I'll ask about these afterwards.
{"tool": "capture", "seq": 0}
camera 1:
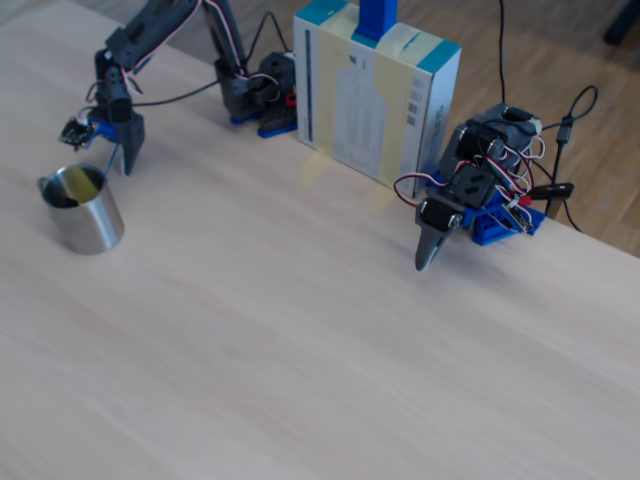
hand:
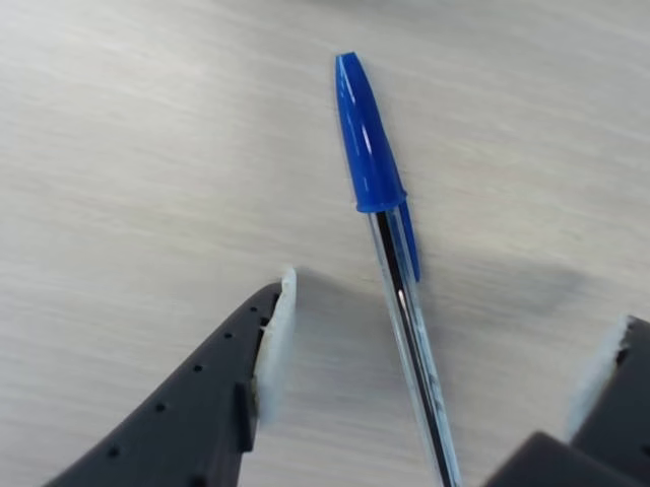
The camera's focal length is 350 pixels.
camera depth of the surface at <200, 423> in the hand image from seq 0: 0.064 metres
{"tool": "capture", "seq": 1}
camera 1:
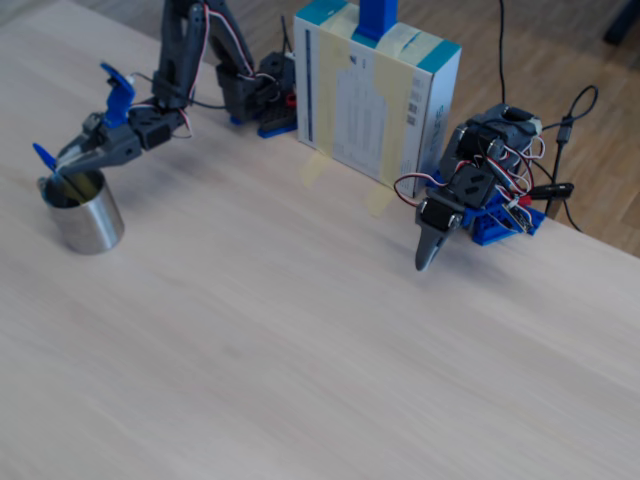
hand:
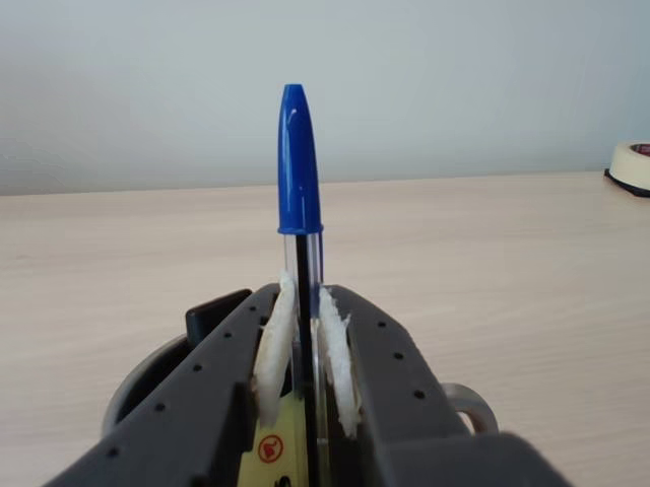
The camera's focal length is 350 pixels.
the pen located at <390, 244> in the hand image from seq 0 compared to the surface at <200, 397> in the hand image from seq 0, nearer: The surface at <200, 397> in the hand image from seq 0
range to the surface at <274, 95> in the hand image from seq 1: 0.533 metres
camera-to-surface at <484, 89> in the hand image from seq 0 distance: 0.096 metres
